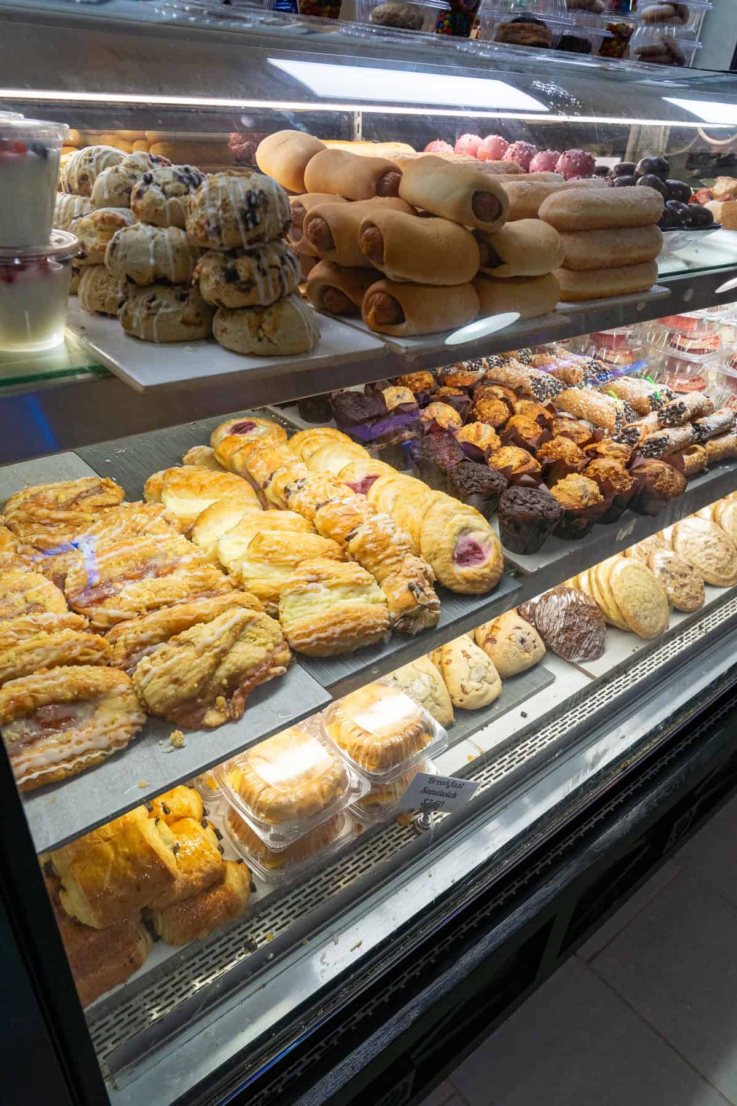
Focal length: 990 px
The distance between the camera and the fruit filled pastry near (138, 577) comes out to 79.5cm.
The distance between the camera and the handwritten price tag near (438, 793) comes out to 96.9cm.
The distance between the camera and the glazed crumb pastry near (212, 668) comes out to 73.0cm.
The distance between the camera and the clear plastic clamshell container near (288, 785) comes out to 90.6cm.
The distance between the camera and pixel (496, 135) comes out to 103.5cm.
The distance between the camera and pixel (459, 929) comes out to 93.6cm.
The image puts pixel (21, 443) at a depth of 55.3cm.
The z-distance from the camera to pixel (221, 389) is 60.6cm.
